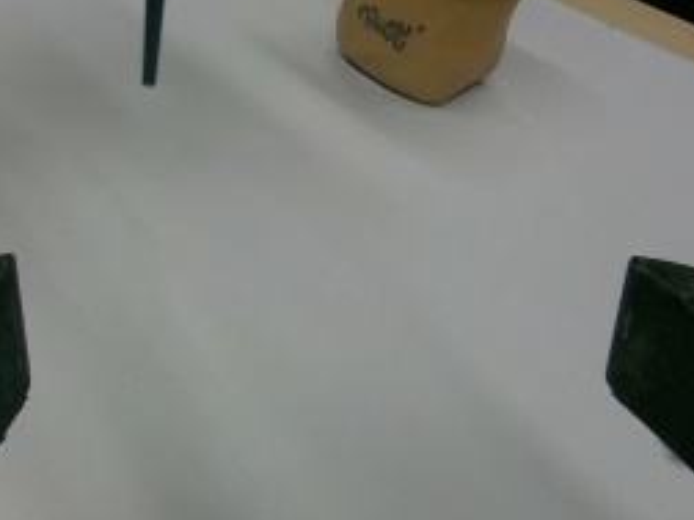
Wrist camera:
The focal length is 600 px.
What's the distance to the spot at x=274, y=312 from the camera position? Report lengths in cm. 20.7
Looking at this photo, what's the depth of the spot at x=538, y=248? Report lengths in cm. 24.6
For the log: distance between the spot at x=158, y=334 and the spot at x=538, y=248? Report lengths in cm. 14.9
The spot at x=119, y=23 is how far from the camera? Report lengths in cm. 31.8
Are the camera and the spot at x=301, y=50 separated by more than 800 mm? no
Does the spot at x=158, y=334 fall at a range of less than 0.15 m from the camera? no
